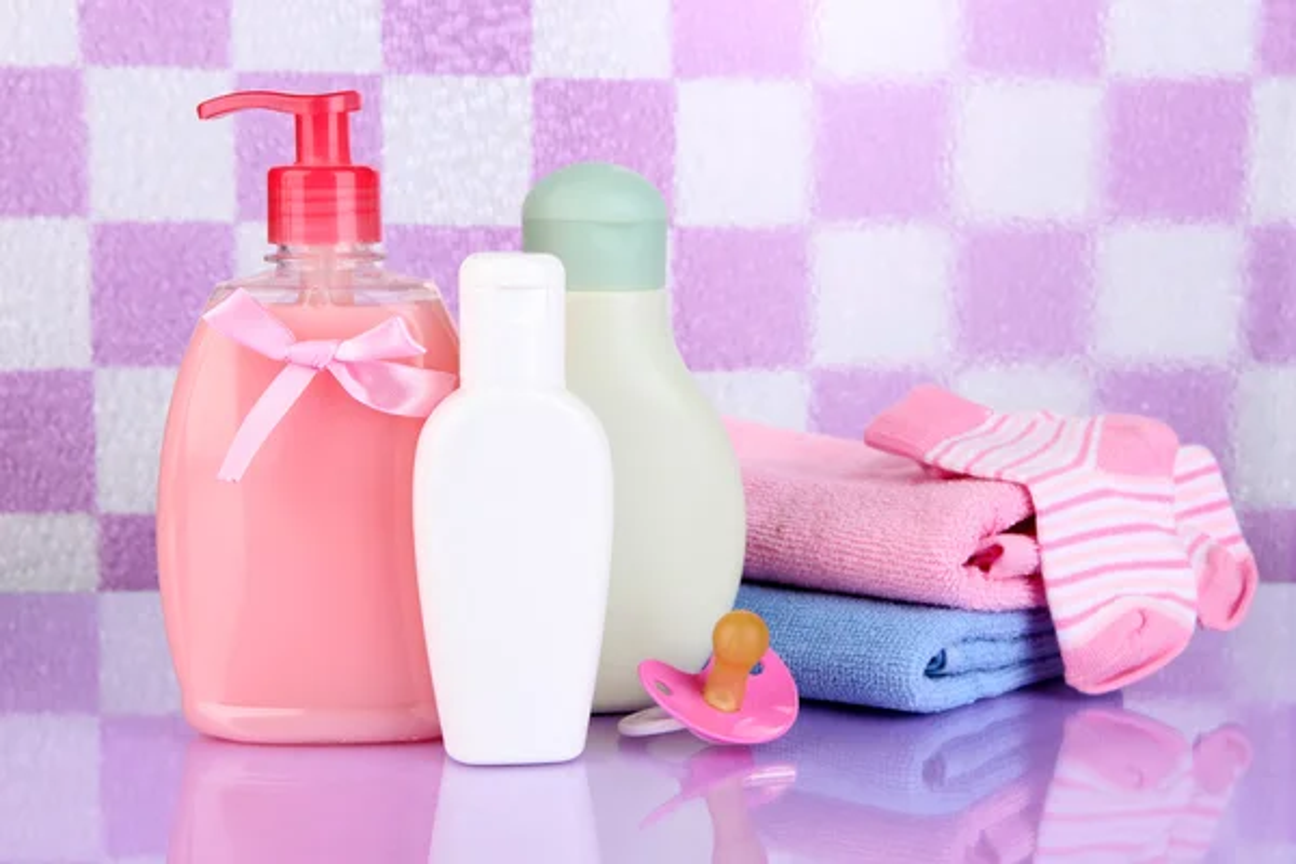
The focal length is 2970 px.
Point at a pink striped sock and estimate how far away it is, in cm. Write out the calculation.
Location: (1076, 521)
Opposite edges: (934, 387), (1184, 646)
Size in the image = sqrt((1184 - 934)^2 + (646 - 387)^2) = 360 px
Actual size ≈ 11.1 cm
Depth = focal length * actual size / size in the image = 2970 * 11.1 / 360 = 91.6 cm
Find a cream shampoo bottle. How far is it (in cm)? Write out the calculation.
Location: (644, 426)
Opposite edges: (592, 163), (687, 668)
Size in the image = sqrt((687 - 592)^2 + (668 - 163)^2) = 514 px
Actual size ≈ 14.8 cm
Depth = focal length * actual size / size in the image = 2970 * 14.8 / 514 = 85.5 cm
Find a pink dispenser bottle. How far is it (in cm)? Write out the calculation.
Location: (301, 467)
Opposite edges: (288, 739), (327, 98)
Size in the image = sqrt((327 - 288)^2 + (739 - 98)^2) = 642 px
Actual size ≈ 17.8 cm
Depth = focal length * actual size / size in the image = 2970 * 17.8 / 642 = 82.3 cm
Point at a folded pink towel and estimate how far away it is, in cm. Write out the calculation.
Location: (882, 523)
Opposite edges: (744, 484), (1037, 569)
Size in the image = sqrt((1037 - 744)^2 + (569 - 484)^2) = 305 px
Actual size ≈ 9.4 cm
Depth = focal length * actual size / size in the image = 2970 * 9.4 / 305 = 91.5 cm
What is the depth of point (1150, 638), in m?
0.91
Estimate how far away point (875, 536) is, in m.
0.91
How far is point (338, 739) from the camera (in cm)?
83.2
